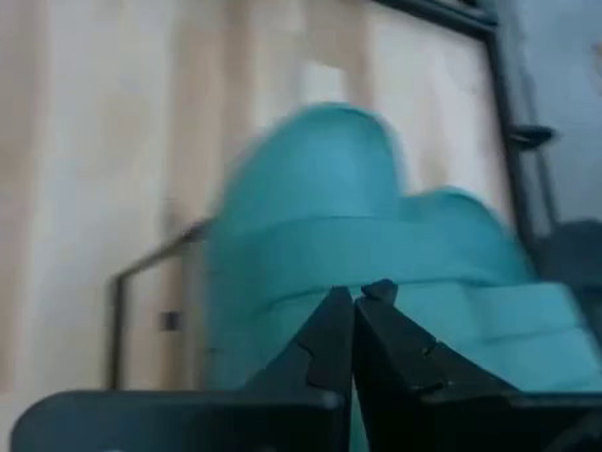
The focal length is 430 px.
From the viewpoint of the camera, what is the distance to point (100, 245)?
0.312 m

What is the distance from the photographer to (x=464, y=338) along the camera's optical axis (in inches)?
6.45

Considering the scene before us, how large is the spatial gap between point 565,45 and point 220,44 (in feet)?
8.850

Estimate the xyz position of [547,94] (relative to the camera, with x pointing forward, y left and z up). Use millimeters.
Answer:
(2211, -1295, 692)

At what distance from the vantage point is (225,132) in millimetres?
378

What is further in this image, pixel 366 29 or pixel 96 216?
pixel 366 29

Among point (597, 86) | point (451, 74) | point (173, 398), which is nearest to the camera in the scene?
point (173, 398)

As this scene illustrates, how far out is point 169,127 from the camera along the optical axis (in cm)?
35.7

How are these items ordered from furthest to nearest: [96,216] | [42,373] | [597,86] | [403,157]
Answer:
[597,86] > [403,157] > [96,216] > [42,373]

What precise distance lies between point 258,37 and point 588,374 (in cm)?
38.0

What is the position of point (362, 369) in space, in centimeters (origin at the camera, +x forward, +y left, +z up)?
(8.7, -1.3, -2.9)

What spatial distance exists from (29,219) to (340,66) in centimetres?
32.3

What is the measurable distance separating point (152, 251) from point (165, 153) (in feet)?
0.265

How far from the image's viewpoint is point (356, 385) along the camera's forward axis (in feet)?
0.299

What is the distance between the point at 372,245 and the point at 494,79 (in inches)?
20.18

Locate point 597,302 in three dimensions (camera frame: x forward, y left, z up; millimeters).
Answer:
(243, -172, -44)

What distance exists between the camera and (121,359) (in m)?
0.300

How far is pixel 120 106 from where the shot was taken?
13.55 inches

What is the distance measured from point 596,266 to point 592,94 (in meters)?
2.698

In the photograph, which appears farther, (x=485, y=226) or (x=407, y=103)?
(x=407, y=103)

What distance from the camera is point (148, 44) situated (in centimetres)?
36.7

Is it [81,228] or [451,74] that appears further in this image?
[451,74]

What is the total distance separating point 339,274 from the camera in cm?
13.9
